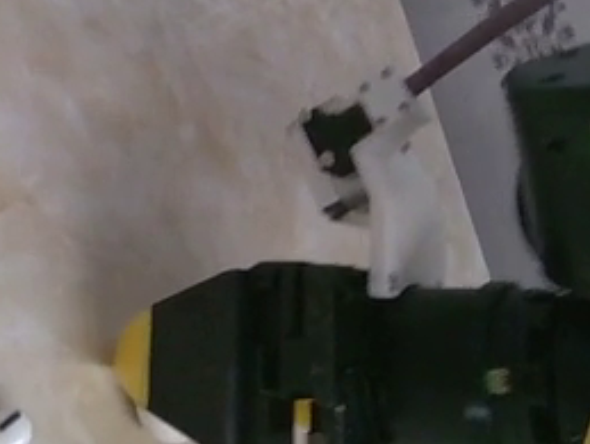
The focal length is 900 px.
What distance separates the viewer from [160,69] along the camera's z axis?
0.435 metres

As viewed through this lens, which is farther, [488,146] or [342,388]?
[488,146]

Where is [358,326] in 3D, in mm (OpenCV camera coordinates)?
(19, 32, 298)

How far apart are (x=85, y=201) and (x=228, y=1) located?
0.201 meters

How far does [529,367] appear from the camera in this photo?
0.277 m

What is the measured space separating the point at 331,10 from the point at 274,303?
37.7 cm

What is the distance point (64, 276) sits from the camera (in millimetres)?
339

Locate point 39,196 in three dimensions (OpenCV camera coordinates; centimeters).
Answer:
(-9.8, -0.9, 33.9)

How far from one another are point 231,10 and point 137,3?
0.299 ft

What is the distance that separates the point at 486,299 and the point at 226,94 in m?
0.229

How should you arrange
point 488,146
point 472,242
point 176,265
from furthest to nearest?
point 488,146 → point 472,242 → point 176,265

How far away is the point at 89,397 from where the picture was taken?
0.333m

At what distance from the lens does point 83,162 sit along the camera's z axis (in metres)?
0.366

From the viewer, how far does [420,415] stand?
0.291 m

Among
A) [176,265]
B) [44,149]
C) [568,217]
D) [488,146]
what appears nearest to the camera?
[568,217]

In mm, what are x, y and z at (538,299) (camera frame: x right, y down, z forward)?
(71, 22, 289)

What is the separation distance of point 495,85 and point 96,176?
508 millimetres

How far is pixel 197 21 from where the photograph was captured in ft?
1.566

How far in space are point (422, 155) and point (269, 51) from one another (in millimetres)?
200

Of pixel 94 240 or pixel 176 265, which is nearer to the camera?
pixel 94 240

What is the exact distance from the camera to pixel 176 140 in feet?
1.404

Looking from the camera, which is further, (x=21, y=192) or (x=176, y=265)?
(x=176, y=265)

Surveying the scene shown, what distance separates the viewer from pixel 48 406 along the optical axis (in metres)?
0.315
